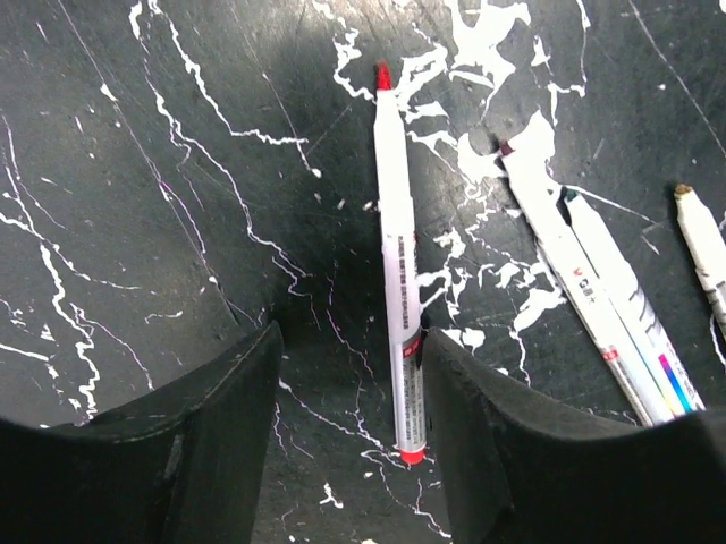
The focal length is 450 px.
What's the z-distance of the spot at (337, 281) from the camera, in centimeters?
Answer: About 14.2 centimeters.
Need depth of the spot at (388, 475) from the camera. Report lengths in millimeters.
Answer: About 179 millimeters.
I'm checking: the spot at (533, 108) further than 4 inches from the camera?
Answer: yes
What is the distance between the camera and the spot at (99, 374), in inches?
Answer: That's 6.1 inches.
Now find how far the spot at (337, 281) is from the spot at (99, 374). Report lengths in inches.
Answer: My estimate is 3.6 inches.
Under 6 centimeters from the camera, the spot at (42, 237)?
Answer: no
